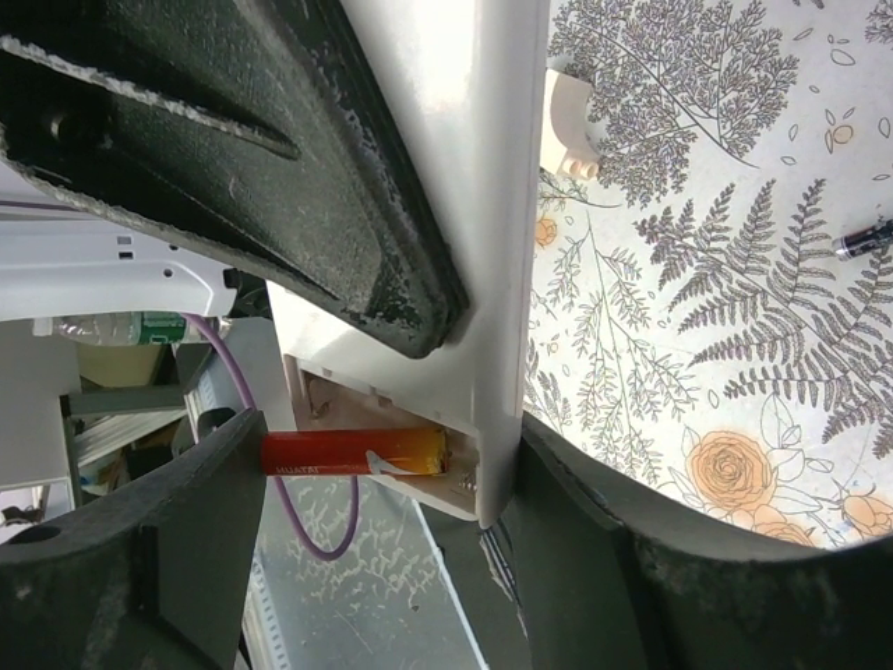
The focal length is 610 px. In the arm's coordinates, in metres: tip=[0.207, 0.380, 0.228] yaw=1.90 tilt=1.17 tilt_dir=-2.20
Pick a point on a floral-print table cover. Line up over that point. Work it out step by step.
Floral-print table cover: at (749, 366)
Where the gripper would land: (384, 415)
Error right in the image ≈ -0.011 m, ignoring height (the point only appears right of the landing spot because of the viewpoint)
Error up in the image ≈ 0.003 m
Image right, in the arm's axes = (cos(yaw), sin(yaw)) = (cos(1.90), sin(1.90)) = (-0.323, 0.946)
Image up, in the arm's axes = (-sin(yaw), cos(yaw)) = (-0.946, -0.323)
Move = error right * image right + error up * image up = -0.011 * (-0.323, 0.946) + 0.003 * (-0.946, -0.323) = (0.001, -0.011) m
Goal = tip + move = (0.207, 0.380) + (0.001, -0.011) = (0.208, 0.369) m
Distance to move = sqrt(0.001^2 + (-0.011)^2) = 0.011 m
Lined up to begin with (within 0.02 m)? 0.011 < 0.02, so yes
